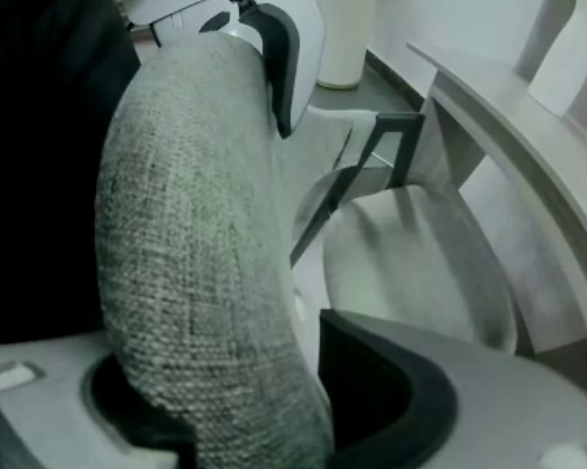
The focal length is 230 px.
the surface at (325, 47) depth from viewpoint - 91.5 centimeters
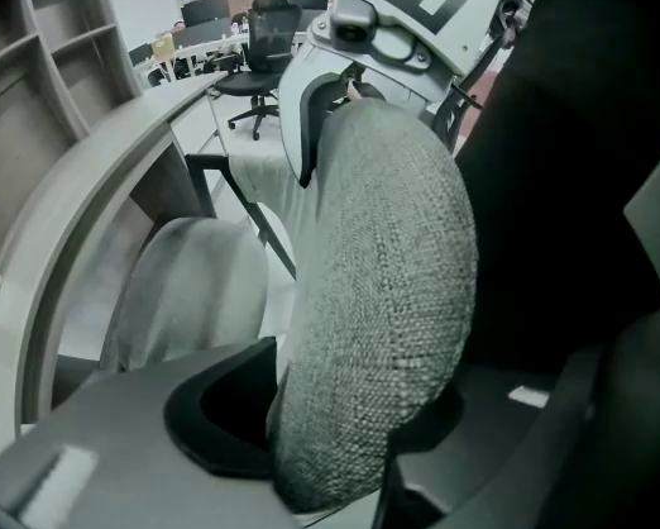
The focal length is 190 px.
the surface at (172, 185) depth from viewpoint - 44.4 centimeters
